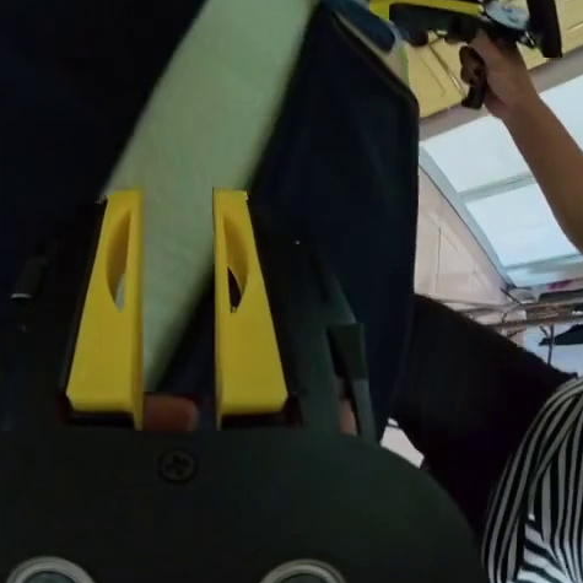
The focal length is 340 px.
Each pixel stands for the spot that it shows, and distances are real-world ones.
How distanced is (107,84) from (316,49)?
222mm

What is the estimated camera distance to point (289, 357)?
0.079 m

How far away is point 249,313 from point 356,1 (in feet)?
1.532

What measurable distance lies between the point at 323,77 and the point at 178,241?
219 mm

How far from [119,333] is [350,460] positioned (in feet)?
0.178

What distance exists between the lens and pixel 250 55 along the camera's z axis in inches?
9.53

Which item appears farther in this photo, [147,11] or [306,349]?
[147,11]

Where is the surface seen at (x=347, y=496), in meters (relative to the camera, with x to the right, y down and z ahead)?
(0.012, 0.036, 0.057)

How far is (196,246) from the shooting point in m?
0.205

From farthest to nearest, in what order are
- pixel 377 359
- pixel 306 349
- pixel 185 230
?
1. pixel 377 359
2. pixel 185 230
3. pixel 306 349

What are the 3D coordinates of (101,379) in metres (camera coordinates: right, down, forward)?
(-0.037, 0.020, 0.063)

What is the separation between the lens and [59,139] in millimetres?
143

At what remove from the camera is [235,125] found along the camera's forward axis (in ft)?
0.747

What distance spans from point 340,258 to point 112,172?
7.29 inches

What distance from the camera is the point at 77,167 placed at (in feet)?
0.498

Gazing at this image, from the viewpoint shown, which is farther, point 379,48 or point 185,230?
point 379,48

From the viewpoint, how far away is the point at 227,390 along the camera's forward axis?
2.78 inches

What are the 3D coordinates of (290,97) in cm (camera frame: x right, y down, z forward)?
(0.7, -16.0, 26.2)

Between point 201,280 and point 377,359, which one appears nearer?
point 201,280

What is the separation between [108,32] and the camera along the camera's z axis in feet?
0.514

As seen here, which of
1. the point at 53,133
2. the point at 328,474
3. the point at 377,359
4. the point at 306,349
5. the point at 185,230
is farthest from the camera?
the point at 377,359

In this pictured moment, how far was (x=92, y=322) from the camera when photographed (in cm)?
7.0

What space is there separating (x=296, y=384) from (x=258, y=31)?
305mm
